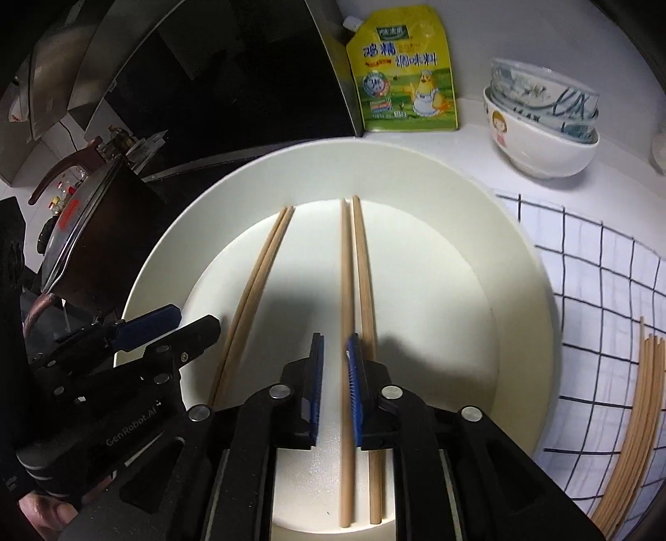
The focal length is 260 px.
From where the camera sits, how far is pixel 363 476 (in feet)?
0.384

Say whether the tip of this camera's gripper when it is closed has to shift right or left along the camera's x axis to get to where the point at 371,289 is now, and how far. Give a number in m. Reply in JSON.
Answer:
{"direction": "right", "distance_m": 0.024}

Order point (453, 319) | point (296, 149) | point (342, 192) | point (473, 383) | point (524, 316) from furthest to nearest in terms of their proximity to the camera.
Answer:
1. point (342, 192)
2. point (296, 149)
3. point (453, 319)
4. point (473, 383)
5. point (524, 316)

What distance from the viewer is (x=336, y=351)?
0.521 feet

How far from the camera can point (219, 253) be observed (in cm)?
23.4

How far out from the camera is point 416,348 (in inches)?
5.70

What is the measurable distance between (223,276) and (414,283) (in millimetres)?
164

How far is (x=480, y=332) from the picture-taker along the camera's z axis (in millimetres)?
136

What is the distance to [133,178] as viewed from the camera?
7.99 inches

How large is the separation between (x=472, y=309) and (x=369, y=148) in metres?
0.129

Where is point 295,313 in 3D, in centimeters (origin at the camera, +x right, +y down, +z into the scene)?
(-2.8, 2.1, 18.0)

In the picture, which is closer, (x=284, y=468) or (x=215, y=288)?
(x=284, y=468)

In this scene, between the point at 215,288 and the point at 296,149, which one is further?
the point at 215,288

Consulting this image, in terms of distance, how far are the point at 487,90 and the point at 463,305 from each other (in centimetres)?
22.5

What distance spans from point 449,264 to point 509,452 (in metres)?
0.133

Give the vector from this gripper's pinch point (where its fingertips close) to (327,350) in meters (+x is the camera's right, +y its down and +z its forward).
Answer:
(-0.006, 0.006, 0.031)

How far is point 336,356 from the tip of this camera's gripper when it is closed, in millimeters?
29

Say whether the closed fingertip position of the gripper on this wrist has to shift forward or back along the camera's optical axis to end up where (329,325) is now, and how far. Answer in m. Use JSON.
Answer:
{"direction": "forward", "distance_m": 0.039}

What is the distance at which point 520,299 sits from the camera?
0.103m

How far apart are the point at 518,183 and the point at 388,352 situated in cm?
22.4

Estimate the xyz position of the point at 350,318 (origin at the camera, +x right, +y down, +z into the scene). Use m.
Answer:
(0.010, 0.023, 0.163)

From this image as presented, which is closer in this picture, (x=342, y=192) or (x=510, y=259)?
(x=510, y=259)

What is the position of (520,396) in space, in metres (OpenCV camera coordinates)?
(0.088, 0.053, 0.088)

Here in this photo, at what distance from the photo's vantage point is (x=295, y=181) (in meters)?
0.207

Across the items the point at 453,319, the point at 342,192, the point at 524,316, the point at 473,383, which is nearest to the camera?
the point at 524,316

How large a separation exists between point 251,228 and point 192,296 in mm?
88

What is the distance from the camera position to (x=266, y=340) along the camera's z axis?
0.177m
